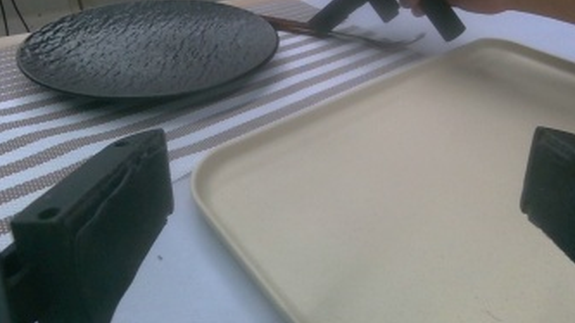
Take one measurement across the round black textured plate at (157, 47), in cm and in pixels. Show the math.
Real size: about 20.3 cm
Edge pixels: (21, 46), (275, 51)
Size in pixels = sqrt((275 - 21)^2 + (51 - 46)^2) = 254 px
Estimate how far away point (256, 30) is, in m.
0.37
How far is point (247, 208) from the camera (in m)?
0.20
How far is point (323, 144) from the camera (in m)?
0.25
